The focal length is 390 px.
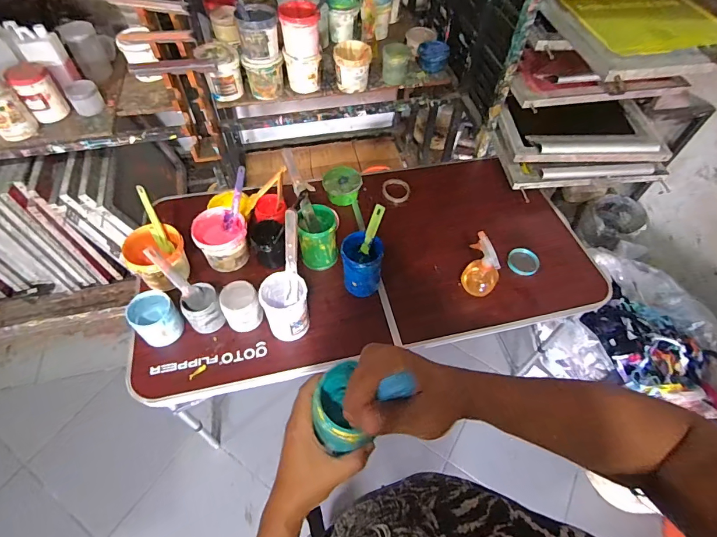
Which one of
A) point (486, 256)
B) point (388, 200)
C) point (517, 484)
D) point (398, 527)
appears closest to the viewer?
point (398, 527)

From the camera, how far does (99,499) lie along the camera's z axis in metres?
1.347

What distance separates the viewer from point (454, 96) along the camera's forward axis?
1367 millimetres

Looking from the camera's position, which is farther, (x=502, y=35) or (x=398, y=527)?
(x=502, y=35)

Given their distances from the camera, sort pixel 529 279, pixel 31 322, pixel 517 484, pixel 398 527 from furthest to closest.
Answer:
pixel 31 322 → pixel 517 484 → pixel 529 279 → pixel 398 527

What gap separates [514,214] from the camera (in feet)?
3.637

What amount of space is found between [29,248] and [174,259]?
846mm

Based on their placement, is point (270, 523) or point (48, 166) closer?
point (270, 523)

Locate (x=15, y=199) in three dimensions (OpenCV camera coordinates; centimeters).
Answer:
(-107.4, -22.0, 123.0)

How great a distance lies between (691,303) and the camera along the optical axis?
1.342 metres

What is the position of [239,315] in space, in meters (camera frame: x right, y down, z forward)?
(-0.269, 0.103, 0.903)

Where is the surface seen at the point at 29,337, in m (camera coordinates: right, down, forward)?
(-1.266, 0.260, 1.549)

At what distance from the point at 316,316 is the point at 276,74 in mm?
788

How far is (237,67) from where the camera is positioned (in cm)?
121.0

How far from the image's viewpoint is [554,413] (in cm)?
36.5

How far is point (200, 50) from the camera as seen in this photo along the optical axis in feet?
3.842

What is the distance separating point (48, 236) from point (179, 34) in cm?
91.4

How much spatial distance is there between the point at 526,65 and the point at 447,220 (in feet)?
1.708

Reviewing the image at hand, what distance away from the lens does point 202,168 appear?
206.9 centimetres

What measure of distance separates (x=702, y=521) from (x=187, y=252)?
1.022m

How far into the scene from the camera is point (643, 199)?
1682 mm

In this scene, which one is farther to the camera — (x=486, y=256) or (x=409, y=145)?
(x=409, y=145)

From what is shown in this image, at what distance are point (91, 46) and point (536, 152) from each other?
1.437m
